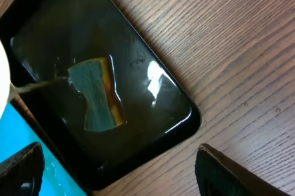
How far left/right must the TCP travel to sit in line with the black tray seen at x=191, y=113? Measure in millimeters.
My estimate is 88 mm to the right.
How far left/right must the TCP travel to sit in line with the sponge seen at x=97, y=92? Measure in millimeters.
My estimate is 29 mm to the left.
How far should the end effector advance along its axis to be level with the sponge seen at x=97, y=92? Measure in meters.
0.176 m in the pointing direction.
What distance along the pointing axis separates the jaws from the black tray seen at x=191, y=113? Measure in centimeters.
Something like 15.3 cm.
